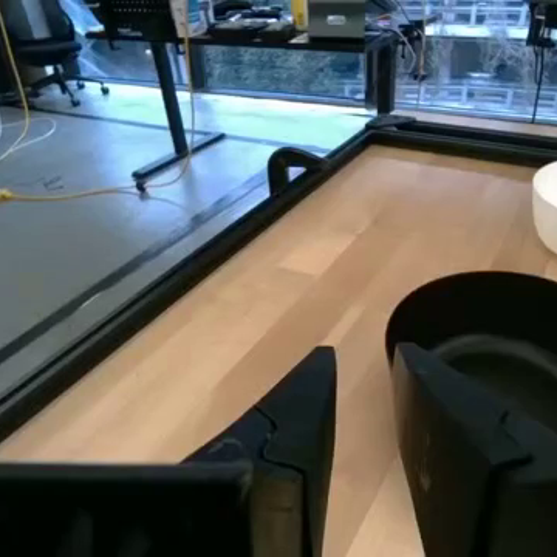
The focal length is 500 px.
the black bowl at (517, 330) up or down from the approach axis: Down.
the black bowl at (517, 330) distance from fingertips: 294 mm.
